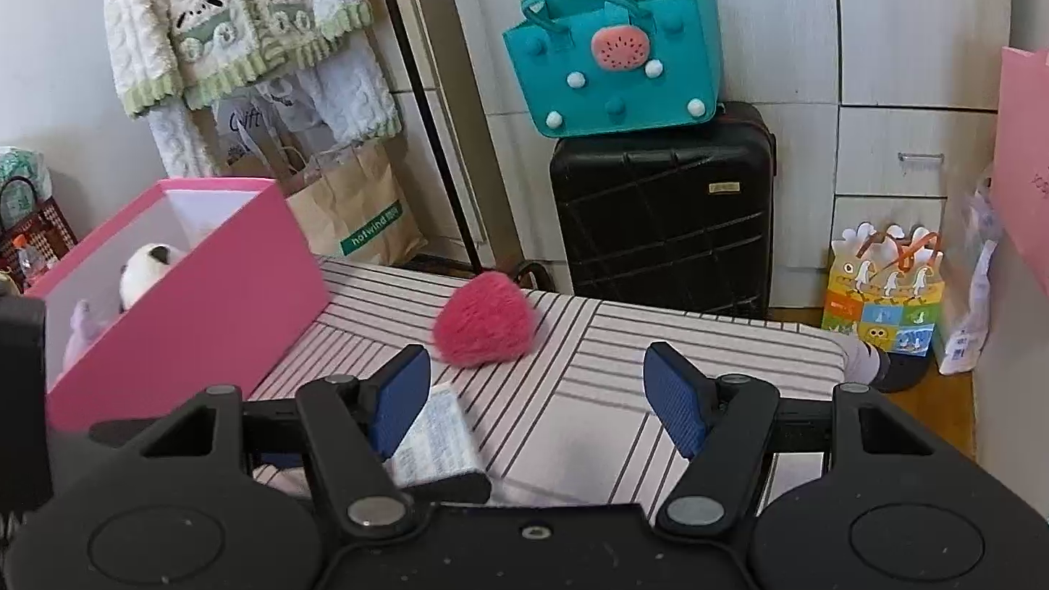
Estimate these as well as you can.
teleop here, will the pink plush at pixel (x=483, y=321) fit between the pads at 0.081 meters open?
yep
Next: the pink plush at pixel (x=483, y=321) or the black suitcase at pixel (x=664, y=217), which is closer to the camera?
the pink plush
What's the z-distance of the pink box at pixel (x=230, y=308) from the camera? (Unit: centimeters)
Roughly 31.1 centimeters.
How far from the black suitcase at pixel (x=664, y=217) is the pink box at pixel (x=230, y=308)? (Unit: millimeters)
Approximately 653 millimeters.
